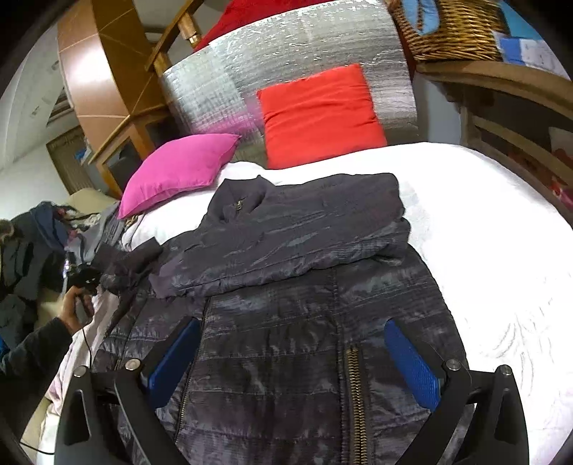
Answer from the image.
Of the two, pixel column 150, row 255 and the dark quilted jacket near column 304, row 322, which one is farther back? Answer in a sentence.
That would be pixel column 150, row 255.
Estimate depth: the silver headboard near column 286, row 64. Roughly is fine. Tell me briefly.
0.60 m, roughly.
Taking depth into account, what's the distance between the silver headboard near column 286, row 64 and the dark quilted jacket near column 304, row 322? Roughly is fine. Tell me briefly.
Best guess: 0.87 m.
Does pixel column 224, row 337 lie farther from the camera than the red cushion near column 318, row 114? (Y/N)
N
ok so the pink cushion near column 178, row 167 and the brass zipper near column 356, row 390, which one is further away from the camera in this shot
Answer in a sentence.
The pink cushion is more distant.
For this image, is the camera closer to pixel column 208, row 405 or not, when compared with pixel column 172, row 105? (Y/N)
Y
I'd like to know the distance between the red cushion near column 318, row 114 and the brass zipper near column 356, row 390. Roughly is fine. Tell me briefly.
Close to 0.72 m.
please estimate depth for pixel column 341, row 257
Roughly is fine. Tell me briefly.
0.22 m from the camera.
